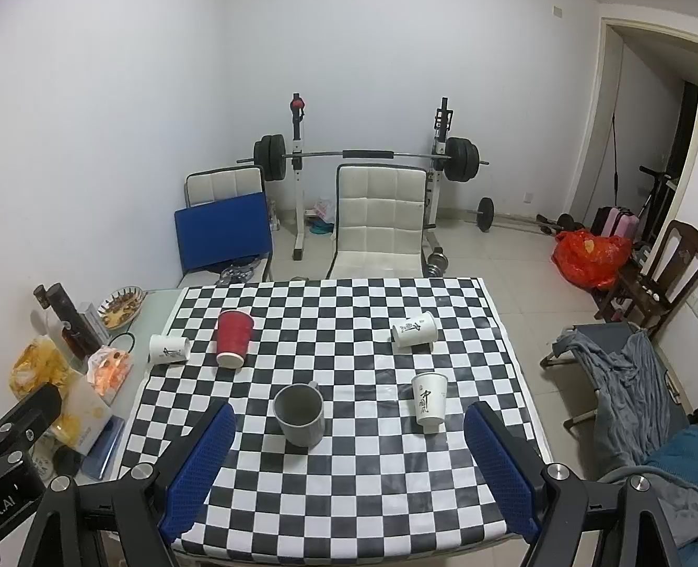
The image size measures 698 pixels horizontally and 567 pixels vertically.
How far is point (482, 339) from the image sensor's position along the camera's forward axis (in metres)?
0.748

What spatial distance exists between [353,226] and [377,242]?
13.9cm

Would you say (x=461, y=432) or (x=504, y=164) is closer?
(x=461, y=432)

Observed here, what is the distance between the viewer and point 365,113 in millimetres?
2169

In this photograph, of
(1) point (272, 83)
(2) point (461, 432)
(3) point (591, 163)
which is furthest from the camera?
(3) point (591, 163)

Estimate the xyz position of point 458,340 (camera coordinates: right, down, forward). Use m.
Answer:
(0.268, 0.136, 0.745)

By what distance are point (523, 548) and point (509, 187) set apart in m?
2.751

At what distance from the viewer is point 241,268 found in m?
1.471

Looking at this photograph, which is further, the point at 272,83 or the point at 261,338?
the point at 272,83

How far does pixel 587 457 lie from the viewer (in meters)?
1.071

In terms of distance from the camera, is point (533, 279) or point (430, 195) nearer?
point (533, 279)

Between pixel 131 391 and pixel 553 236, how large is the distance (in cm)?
337.3

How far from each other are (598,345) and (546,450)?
1172mm

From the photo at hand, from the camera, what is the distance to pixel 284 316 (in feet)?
2.655

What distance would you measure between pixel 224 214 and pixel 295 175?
0.917 metres

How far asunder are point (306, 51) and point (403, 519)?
8.219ft

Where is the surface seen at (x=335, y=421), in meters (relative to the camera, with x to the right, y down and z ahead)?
(-0.027, 0.267, 0.585)

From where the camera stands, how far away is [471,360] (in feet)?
2.293

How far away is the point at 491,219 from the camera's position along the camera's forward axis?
2590 millimetres

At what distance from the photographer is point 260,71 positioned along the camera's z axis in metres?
1.891

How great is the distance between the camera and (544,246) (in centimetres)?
253.1

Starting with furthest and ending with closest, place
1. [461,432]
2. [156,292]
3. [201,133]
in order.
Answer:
1. [201,133]
2. [156,292]
3. [461,432]

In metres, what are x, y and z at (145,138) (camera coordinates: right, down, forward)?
(-0.818, -0.615, 1.027)
